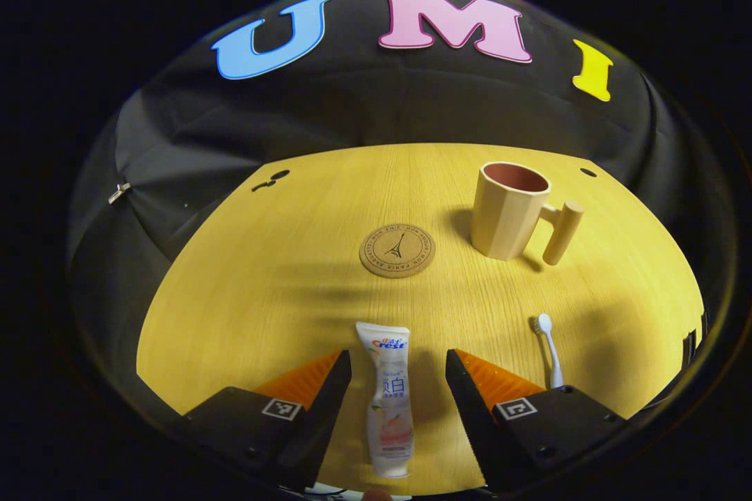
Q1. If the toothpaste at (385, 339) is struck on the side facing away from the toothbrush at (542, 324), which way does it get knocked from the camera's view, left or right? Format: JSON
A1. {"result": "right"}

Q2. After swapping the toothpaste at (385, 339) with the toothbrush at (542, 324), is the toothpaste at (385, 339) on the left or right side of the toothbrush at (542, 324), as seen by the camera? Format: JSON
A2. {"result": "right"}

